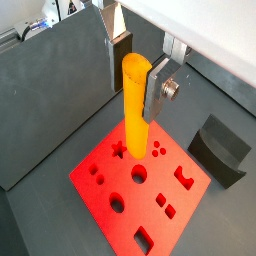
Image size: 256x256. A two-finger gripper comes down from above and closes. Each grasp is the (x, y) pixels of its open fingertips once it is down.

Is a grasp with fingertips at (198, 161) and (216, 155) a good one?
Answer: Yes

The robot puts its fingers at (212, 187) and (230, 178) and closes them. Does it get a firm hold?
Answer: No

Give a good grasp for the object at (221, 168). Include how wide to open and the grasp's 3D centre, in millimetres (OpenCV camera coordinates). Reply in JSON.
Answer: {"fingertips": [[197, 160], [211, 145]], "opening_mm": 56, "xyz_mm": [203, 46, 400]}

